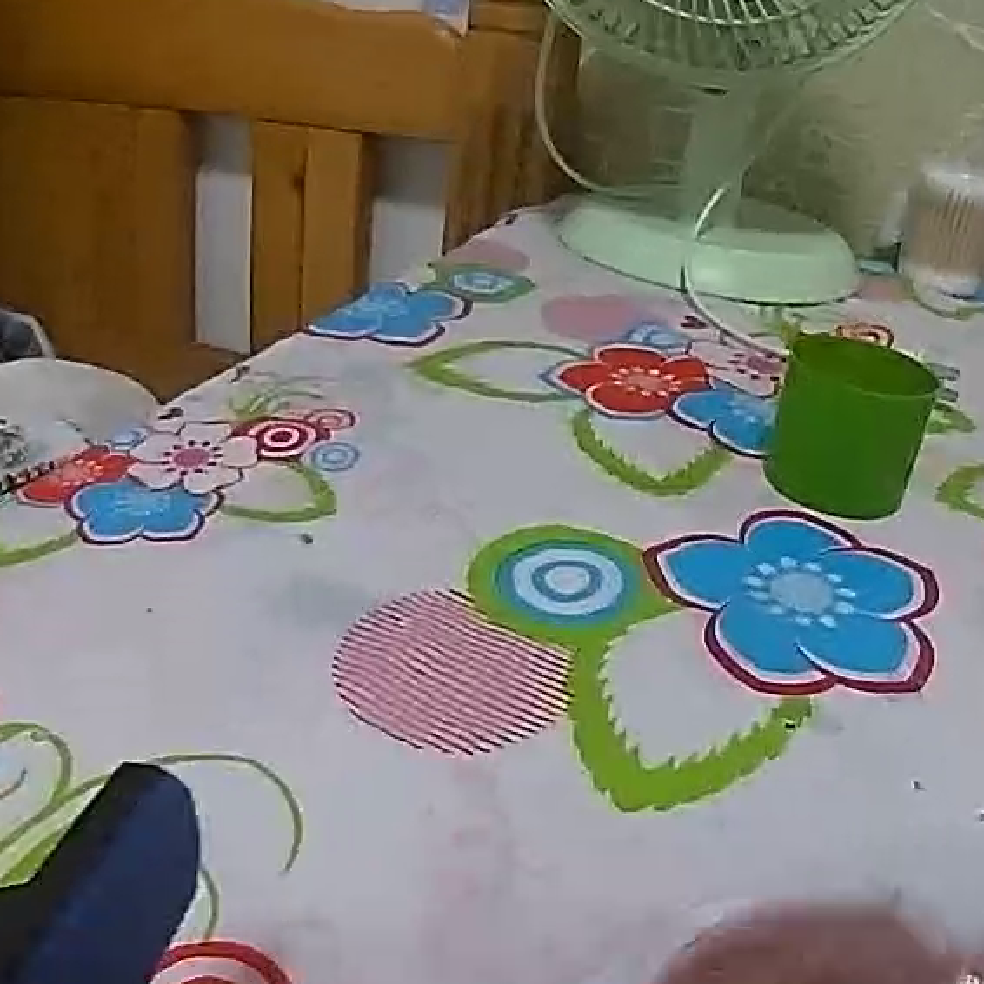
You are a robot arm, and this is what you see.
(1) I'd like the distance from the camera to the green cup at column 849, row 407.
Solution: About 0.333 meters.
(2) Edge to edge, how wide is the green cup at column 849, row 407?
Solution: About 0.049 meters.
